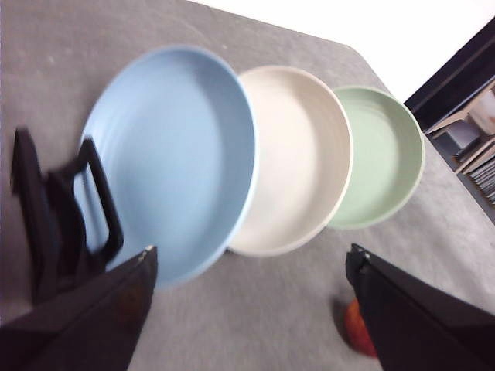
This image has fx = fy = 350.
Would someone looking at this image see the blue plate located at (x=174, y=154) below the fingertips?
No.
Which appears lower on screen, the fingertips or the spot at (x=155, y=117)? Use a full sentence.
In the image, the fingertips appear lower than the spot at (x=155, y=117).
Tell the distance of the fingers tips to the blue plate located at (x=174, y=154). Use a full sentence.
Distance from the claw tips to the blue plate located at (x=174, y=154) is estimated at 21.0 centimetres.
